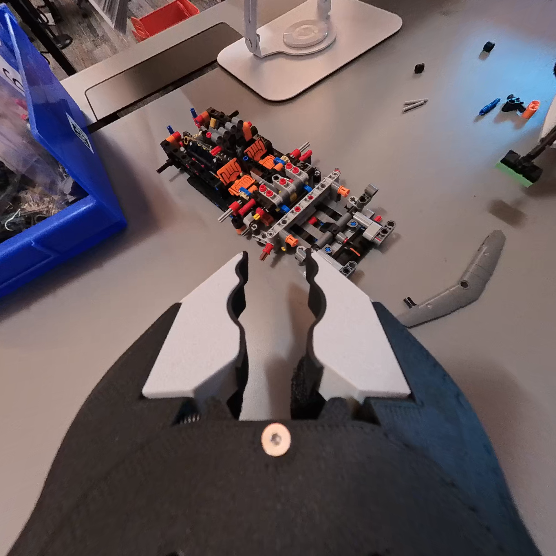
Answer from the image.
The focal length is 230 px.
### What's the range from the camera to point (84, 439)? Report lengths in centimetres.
5.3 cm

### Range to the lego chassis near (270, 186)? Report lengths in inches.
8.1 in

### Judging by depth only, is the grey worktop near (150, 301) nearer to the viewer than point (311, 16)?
yes

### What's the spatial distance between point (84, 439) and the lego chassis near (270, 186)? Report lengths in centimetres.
19.7 cm

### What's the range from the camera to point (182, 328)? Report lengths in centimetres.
8.1 cm

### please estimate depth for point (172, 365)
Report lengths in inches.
2.7 in

